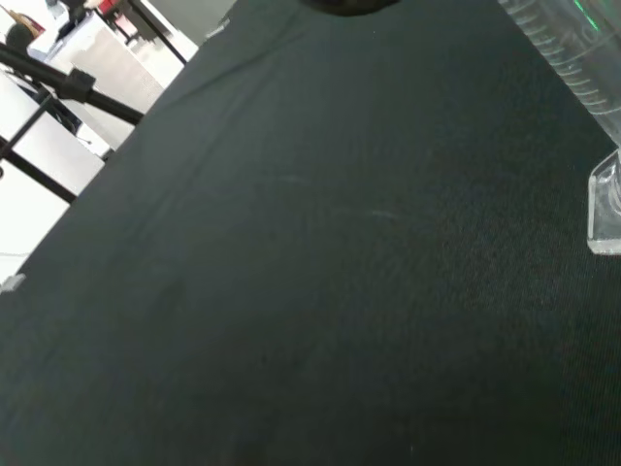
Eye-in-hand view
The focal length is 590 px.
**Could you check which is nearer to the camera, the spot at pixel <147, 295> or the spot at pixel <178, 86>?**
spot at pixel <147, 295>

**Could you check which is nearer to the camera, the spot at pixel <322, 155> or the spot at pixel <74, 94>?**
spot at pixel <322, 155>

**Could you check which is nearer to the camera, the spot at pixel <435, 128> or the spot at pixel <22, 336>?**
spot at pixel <435, 128>

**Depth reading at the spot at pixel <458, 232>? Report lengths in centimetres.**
22.6

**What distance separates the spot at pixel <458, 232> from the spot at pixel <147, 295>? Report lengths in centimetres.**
21.5

